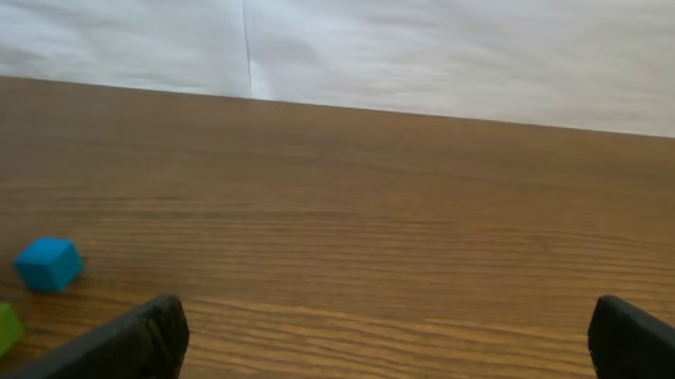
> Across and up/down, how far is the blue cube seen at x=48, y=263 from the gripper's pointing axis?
left 0.244 m, down 0.115 m
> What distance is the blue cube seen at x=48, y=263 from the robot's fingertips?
0.312 m
